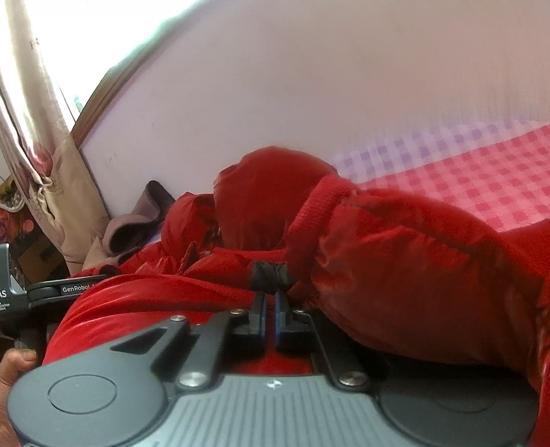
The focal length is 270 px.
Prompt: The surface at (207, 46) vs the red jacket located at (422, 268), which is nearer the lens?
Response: The red jacket located at (422, 268)

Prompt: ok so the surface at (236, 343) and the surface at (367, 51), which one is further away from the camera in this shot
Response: The surface at (367, 51)

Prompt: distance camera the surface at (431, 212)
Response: ~6.2 centimeters

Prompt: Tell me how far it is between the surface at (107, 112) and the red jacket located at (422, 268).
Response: ~73.3 centimeters

